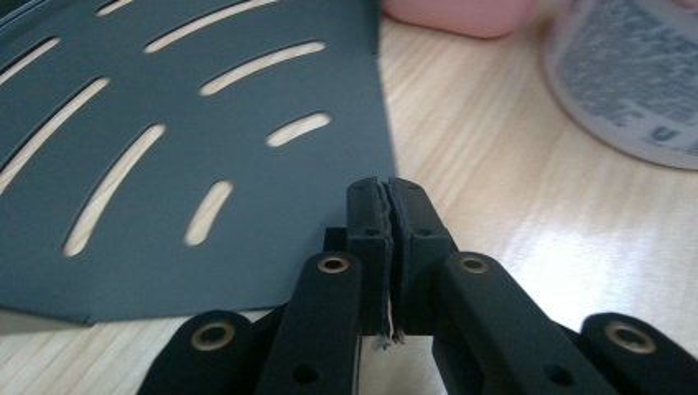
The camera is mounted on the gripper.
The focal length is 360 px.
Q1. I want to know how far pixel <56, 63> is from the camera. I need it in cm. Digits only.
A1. 15.9

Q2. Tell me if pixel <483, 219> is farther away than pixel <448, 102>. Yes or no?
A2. No

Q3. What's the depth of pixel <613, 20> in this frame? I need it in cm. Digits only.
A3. 10.7

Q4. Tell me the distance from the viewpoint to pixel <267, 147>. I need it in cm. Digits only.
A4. 13.6

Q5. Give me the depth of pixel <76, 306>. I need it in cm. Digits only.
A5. 10.7

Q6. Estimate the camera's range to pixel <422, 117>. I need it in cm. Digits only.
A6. 14.1

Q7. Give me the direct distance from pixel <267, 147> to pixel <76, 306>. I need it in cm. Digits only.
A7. 7.9

